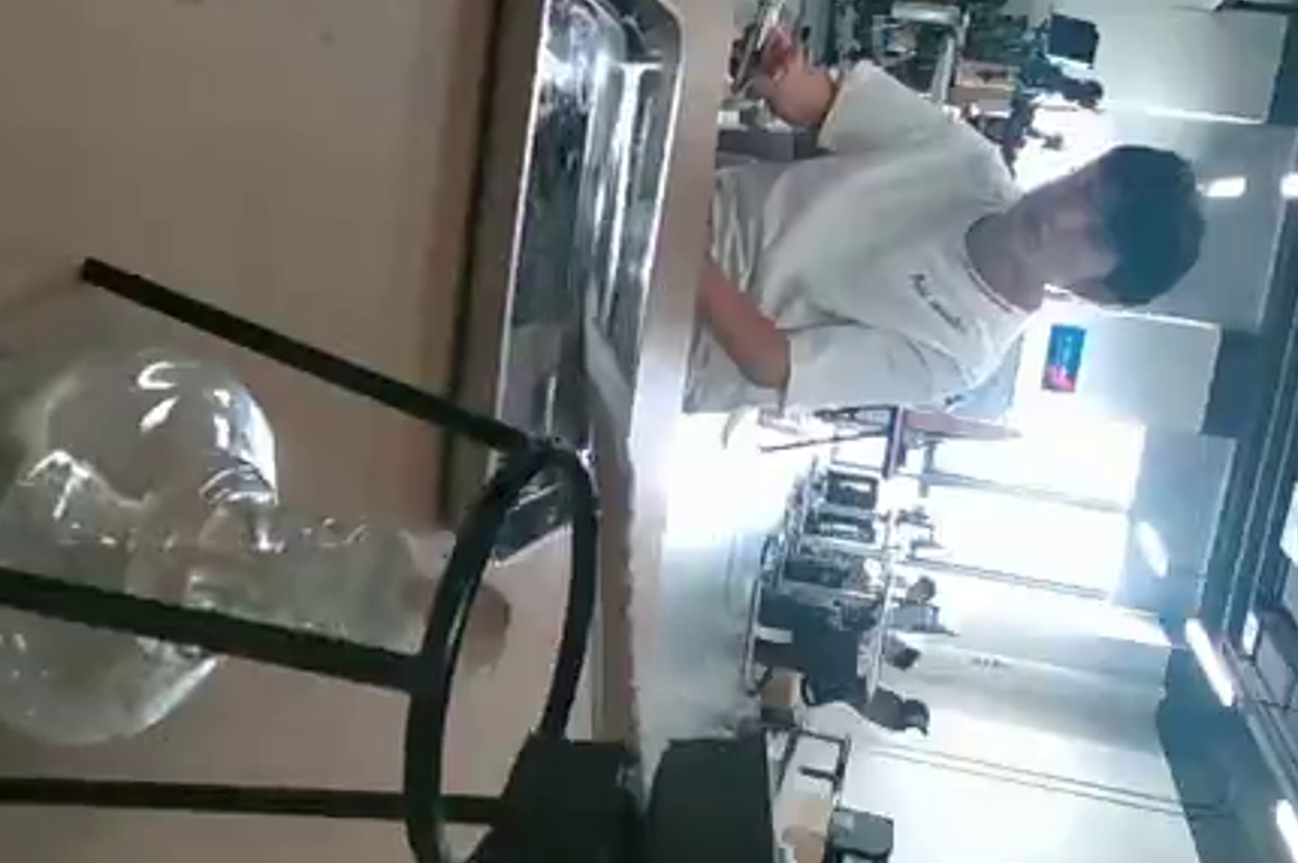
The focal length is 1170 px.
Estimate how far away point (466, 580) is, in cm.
17.7
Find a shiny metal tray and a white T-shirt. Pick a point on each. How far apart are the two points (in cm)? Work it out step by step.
Shiny metal tray: pixel (581, 119), depth ≈ 55.2 cm
White T-shirt: pixel (843, 245), depth ≈ 161.0 cm
Difference in the image plane ≈ 25.6 cm
Depth difference = 161.0 - 55.2 = 105.8 cm
Total distance = √(difference in the image plane² + depth difference²) = √(25.6² + 105.8²) = 108.9 cm
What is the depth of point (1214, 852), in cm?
548.9
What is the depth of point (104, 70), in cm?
25.4
